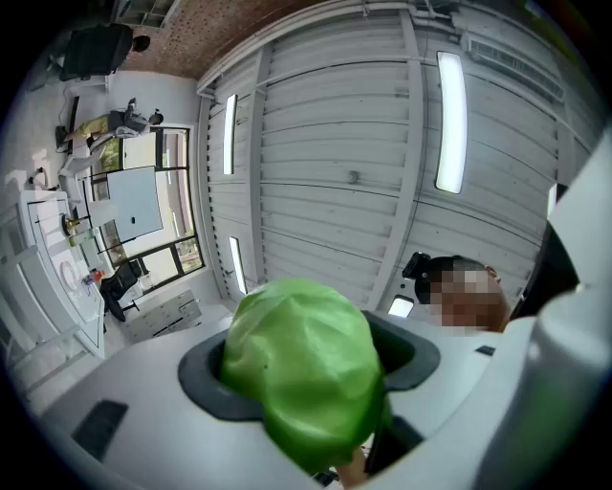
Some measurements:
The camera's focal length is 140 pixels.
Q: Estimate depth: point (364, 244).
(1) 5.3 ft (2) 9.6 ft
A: 1
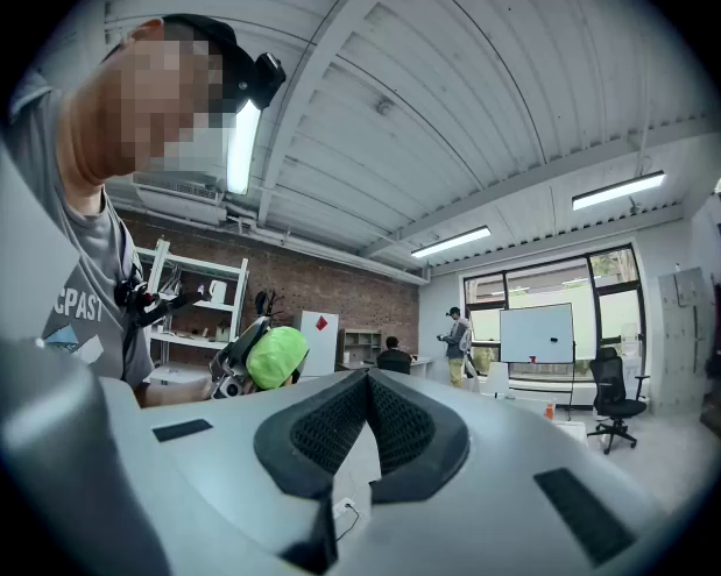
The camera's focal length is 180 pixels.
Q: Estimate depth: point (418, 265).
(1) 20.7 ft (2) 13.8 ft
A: 2
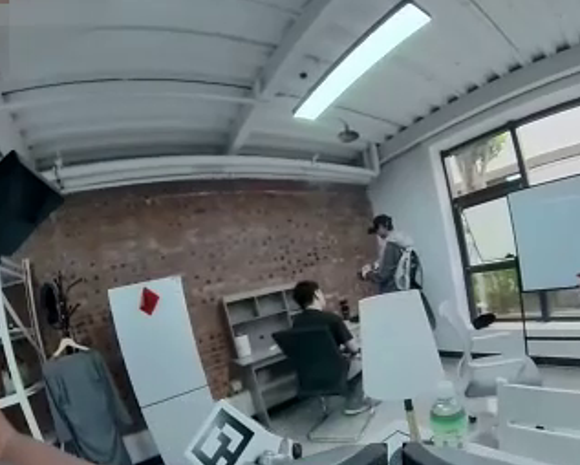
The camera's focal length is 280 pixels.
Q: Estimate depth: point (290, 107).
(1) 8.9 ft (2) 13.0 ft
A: 1
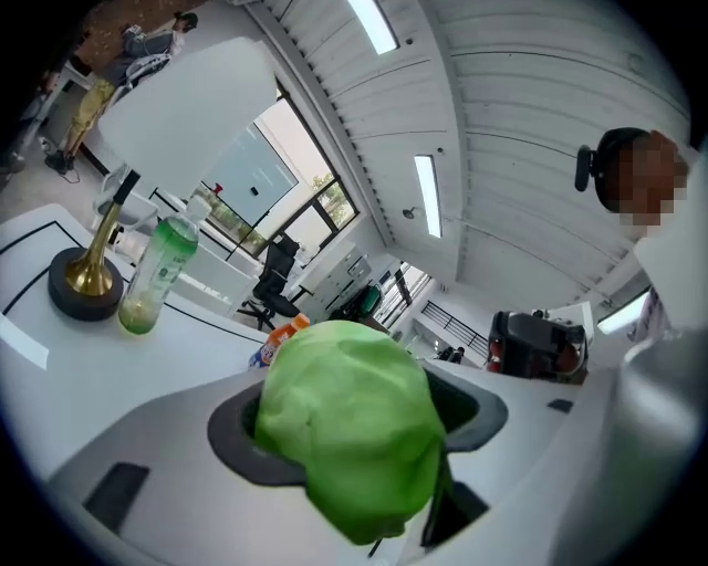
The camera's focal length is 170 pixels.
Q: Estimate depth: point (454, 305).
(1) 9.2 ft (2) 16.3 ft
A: 2
